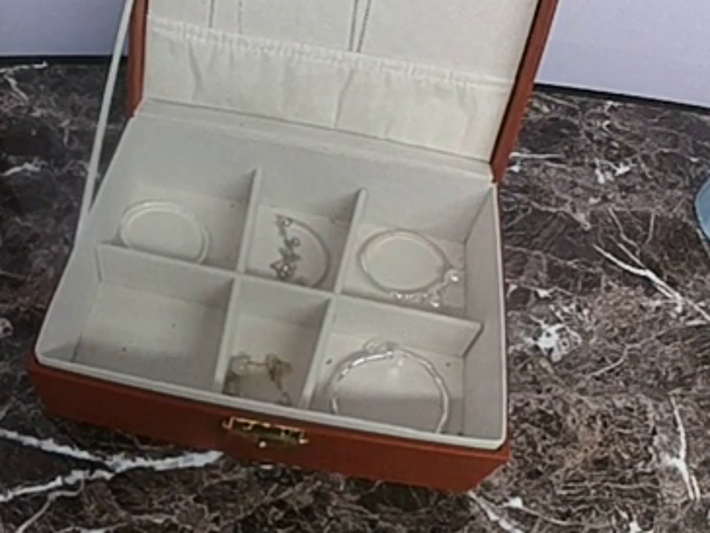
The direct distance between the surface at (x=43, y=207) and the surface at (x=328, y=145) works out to 7.4 inches.
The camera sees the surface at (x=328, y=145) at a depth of 15.5 inches.
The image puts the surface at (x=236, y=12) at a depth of 14.0 inches.
